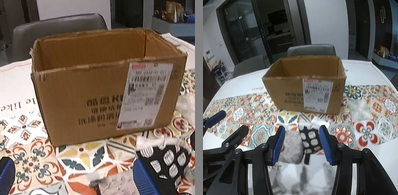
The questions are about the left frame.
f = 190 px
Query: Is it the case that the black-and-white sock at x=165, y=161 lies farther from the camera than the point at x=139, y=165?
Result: yes
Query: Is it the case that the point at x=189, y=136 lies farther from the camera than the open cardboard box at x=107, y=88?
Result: yes
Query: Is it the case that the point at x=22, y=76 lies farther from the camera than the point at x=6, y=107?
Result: yes
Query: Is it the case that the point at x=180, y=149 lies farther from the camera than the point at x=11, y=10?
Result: no
